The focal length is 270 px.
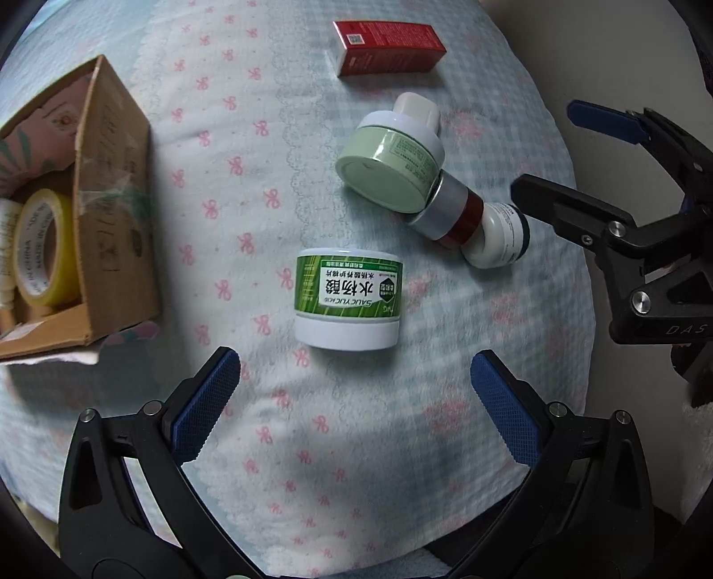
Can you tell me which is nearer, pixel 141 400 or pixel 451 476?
pixel 141 400

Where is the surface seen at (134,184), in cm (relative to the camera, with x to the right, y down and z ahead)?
(-15.6, -6.3, 13.8)

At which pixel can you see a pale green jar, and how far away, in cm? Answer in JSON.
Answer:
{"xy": [392, 158], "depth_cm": 15.2}

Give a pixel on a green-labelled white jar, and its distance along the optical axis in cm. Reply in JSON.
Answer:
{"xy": [348, 305], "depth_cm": 14.5}

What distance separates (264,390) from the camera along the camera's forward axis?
185 mm

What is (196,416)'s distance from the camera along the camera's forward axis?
69 millimetres

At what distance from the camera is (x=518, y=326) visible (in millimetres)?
245

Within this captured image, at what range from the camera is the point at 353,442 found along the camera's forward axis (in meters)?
0.198

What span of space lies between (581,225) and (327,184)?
173 mm

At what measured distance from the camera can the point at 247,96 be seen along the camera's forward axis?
181 millimetres

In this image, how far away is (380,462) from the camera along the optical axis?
20.2 cm

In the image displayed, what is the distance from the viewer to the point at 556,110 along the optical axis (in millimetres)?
368

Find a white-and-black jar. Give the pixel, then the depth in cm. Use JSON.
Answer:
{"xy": [499, 236], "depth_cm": 18.8}

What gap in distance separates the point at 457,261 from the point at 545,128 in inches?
10.51

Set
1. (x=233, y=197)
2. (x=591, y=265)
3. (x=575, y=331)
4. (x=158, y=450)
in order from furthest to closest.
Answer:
(x=591, y=265), (x=575, y=331), (x=233, y=197), (x=158, y=450)

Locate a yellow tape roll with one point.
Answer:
(40, 254)

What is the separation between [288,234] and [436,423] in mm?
205

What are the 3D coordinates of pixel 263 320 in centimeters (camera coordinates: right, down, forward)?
(-6.8, 3.4, 18.8)

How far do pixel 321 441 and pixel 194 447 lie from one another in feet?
0.504

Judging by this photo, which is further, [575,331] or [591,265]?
[591,265]

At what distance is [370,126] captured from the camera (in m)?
0.158

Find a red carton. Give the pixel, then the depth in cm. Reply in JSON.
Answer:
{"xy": [388, 47], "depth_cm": 17.5}

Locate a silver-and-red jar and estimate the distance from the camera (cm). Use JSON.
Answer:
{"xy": [450, 214], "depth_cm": 18.2}
